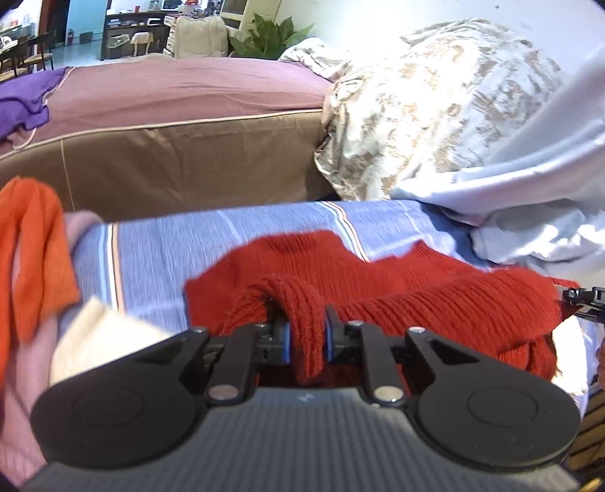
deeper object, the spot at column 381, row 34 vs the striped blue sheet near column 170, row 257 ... The spot at column 381, row 34.
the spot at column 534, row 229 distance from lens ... 47.3 centimeters.
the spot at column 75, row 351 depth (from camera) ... 17.7 centimeters.
